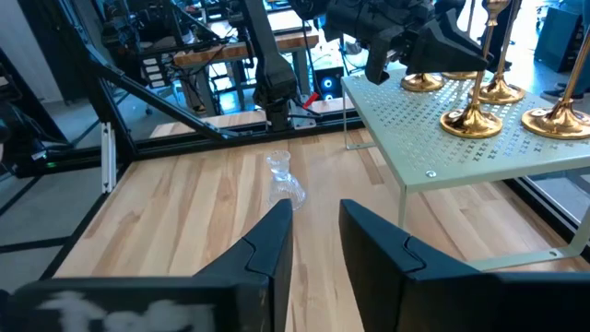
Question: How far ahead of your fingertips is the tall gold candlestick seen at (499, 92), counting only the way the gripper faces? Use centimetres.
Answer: ~30.9 centimeters.

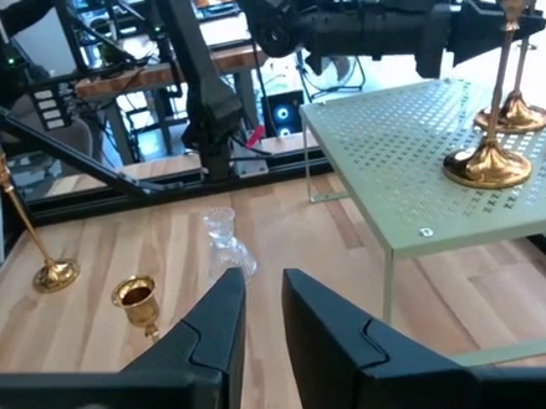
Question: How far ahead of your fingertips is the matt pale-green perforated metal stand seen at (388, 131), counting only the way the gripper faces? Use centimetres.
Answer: ~35.4 centimeters.

